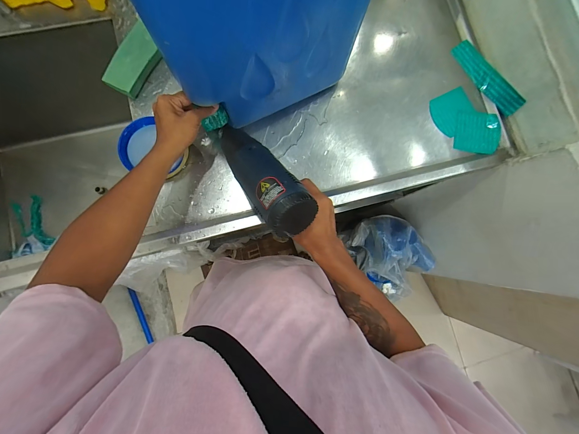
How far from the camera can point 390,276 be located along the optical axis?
963 mm

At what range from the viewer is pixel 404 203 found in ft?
3.31

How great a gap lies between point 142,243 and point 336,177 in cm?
40.8

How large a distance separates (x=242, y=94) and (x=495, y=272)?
749 mm

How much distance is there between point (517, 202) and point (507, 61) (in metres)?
0.30

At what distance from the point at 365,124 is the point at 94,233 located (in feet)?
1.72

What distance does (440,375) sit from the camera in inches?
11.26

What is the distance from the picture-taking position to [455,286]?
1202mm

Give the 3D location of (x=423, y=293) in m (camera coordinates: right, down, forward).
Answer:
(0.780, 0.444, 1.456)

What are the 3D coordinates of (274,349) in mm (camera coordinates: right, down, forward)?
(-14, 122, 231)

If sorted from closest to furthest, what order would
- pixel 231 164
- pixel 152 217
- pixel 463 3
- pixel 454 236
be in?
pixel 231 164
pixel 152 217
pixel 463 3
pixel 454 236

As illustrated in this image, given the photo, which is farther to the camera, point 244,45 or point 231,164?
point 231,164

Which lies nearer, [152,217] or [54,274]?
[54,274]

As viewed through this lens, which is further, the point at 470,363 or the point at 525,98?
the point at 470,363

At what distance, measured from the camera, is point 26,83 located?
2.542 feet

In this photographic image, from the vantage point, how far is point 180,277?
54.28 inches

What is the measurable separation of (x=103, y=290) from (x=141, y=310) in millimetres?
1059

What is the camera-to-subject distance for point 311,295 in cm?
33.9

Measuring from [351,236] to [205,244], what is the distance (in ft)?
1.85

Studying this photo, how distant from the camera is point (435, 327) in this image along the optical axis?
1.43m

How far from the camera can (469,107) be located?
1.865 ft

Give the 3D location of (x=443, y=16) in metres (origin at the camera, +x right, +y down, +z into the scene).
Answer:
(0.364, -0.474, 0.588)

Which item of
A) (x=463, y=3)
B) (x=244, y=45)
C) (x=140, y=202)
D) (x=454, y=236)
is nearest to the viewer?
(x=244, y=45)
